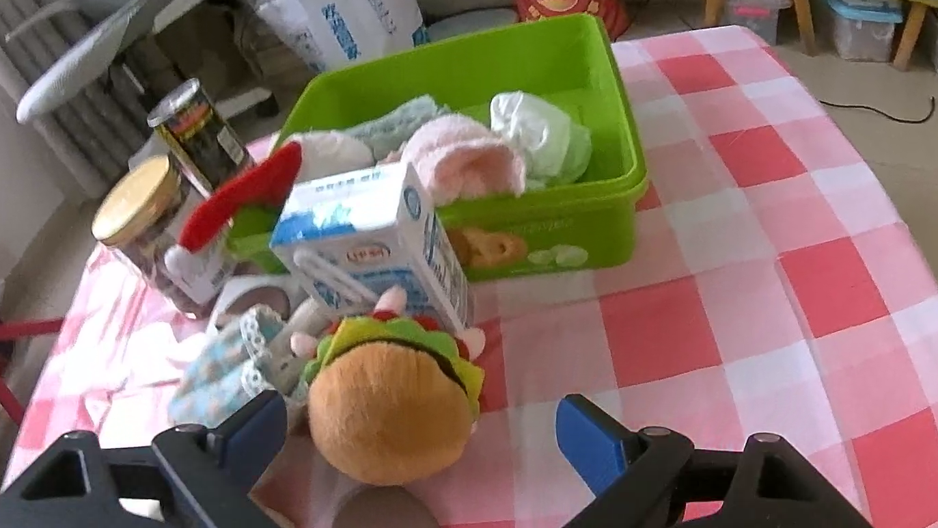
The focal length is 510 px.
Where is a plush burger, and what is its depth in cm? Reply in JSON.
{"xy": [393, 417], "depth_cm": 18.7}
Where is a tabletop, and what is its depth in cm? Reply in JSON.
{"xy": [792, 287], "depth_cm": 21.4}
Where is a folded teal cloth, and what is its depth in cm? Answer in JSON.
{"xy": [403, 116], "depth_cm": 34.7}
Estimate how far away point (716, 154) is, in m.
0.285
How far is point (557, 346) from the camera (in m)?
0.251
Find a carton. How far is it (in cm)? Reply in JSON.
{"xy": [376, 246], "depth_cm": 20.8}
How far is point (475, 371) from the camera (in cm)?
21.5
